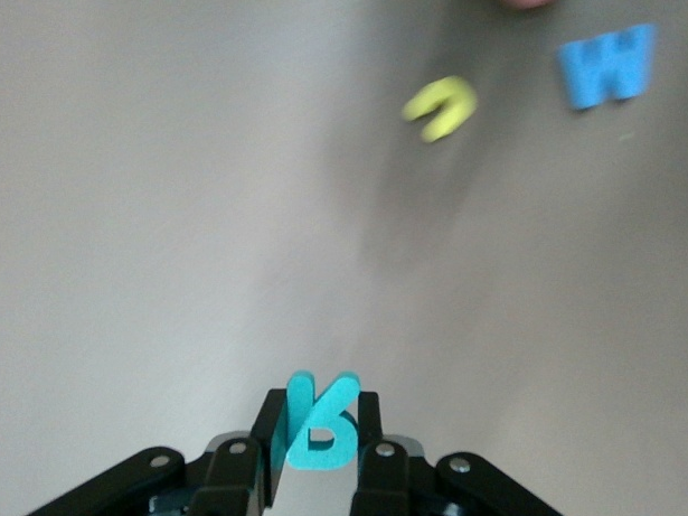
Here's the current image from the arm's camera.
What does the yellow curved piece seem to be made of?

It looks like it is made of foam.

Say the depth of the spot at [324, 406]. (Unit: centimeters) Tell me briefly.

Its depth is about 14 centimetres.

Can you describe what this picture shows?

Your black gripper has a teal character-shaped piece between its fingers above a plain grey surface, where a yellow curved piece and a blue letter-like piece lie farther away, with a bit of something pink at the top edge.

Along the optical axis, what's the offset from point [522, 73] to point [559, 447] in centimeters? Tell me briefly.

Approximately 6 centimetres.

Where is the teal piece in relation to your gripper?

The teal piece is between the two black fingers of your gripper.

How far is point [672, 214] from where the picture was taken in centimeters? Tell me briefly.

Close to 23 centimetres.

Could you tell me how far apart point [559, 447] and the spot at [324, 406] really are in centimeters? Tell me briefly.

About 20 centimetres.

